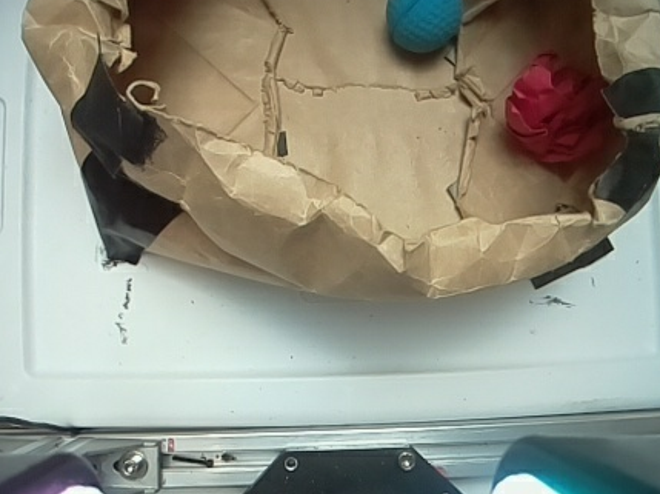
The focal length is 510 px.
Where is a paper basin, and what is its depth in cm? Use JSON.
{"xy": [279, 190], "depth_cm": 18.1}
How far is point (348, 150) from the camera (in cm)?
28.7
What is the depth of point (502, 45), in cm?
28.7
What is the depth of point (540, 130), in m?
0.26
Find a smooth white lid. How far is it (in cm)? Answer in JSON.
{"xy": [354, 345], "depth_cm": 27.7}
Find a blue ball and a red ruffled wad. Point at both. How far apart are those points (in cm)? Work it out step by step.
Blue ball: pixel (426, 8), depth ~ 25.9 cm
Red ruffled wad: pixel (562, 111), depth ~ 25.3 cm
Gap across the image ~ 8.8 cm
Depth gap = 25.9 - 25.3 = 0.6 cm
Total distance = sqrt(gap across the image**2 + depth gap**2) = sqrt(8.8**2 + 0.6**2) = 8.8 cm
